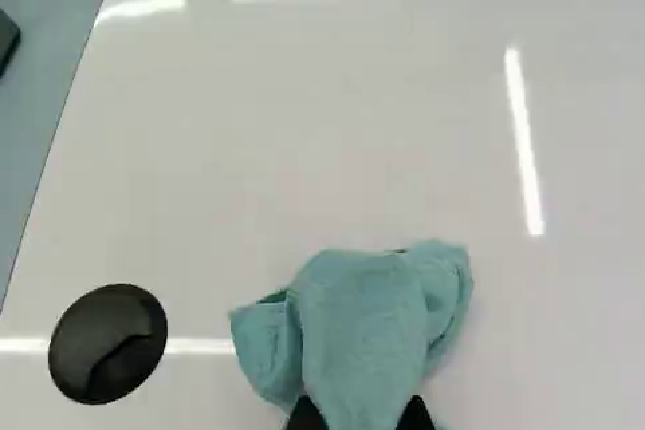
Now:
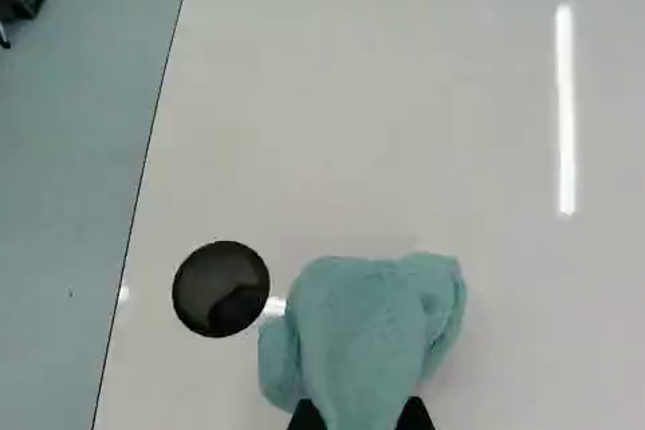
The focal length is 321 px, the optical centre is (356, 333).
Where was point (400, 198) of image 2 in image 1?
[320, 220]
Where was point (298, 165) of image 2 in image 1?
[203, 192]
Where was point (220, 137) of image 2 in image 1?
[116, 168]
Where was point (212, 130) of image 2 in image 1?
[108, 162]
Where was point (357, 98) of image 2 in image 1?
[269, 116]
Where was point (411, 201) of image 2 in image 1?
[333, 222]
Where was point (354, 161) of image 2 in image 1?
[267, 183]
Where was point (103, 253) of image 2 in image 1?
hidden
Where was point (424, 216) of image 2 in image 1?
[349, 237]
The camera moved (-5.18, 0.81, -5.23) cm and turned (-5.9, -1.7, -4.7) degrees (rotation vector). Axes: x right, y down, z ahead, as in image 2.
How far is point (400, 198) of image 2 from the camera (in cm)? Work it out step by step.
Same point in image 1: (320, 220)
Lens distortion: small
Without the rotation = (320, 220) rotated by (5.9, 1.7, 4.7) degrees = (339, 179)
Parallax in x = 339 − 400 = -61 px
Pixels from centre = 339 − 356 = -17 px
Depth = (focal length × move right − pixels from centre × move ahead) / parallax = (321 × (-5.18) − (-17) × (-5.23)) / (-61) = (-1662.78 − 88.91) / (-61) = -1751.69 / (-61) = 28.7 cm
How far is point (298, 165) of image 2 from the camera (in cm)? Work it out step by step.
Same point in image 1: (203, 192)
Lens distortion: small
Without the rotation = (203, 192) rotated by (5.9, 1.7, 4.7) degrees = (220, 140)
Parallax in x = 220 − 298 = -78 px
Pixels from centre = 220 − 356 = -136 px
Depth = (focal length × move right − pixels from centre × move ahead) / parallax = (321 × (-5.18) − (-136) × (-5.23)) / (-78) = (-1662.78 − 711.28) / (-78) = -2374.06 / (-78) = 30.4 cm
